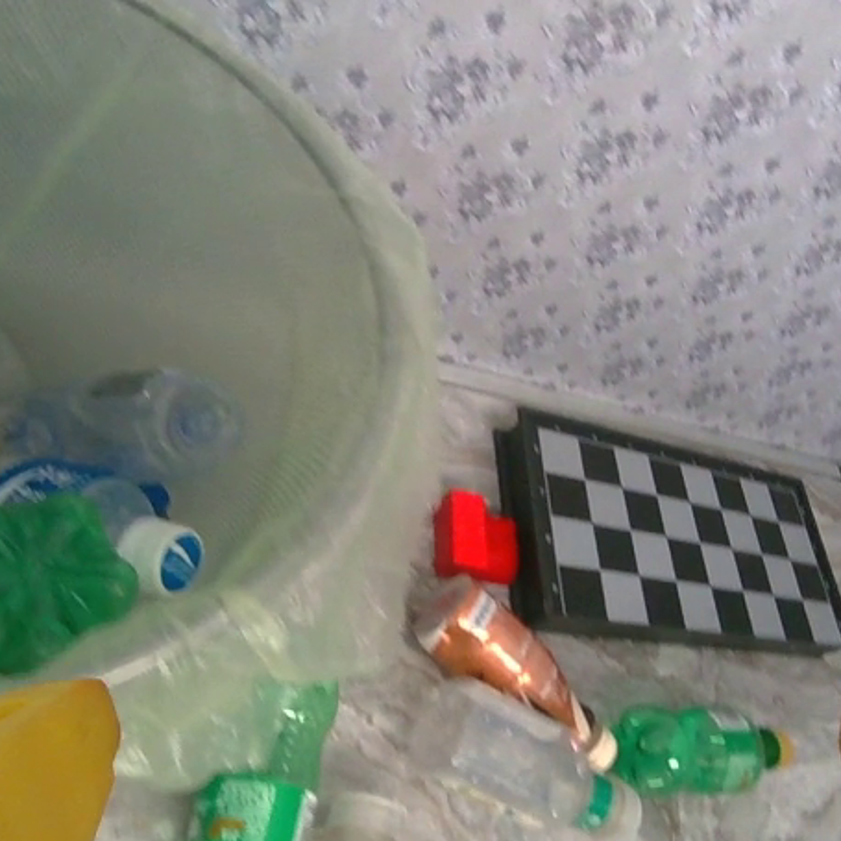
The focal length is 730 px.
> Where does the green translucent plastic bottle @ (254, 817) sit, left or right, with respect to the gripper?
Left
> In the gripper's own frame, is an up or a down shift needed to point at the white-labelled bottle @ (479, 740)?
Down
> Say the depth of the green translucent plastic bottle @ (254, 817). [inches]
13.7 in
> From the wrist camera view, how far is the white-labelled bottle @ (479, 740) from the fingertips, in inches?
14.0 in
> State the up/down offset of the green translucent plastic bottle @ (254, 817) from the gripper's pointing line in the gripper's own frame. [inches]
Down 9.5 in
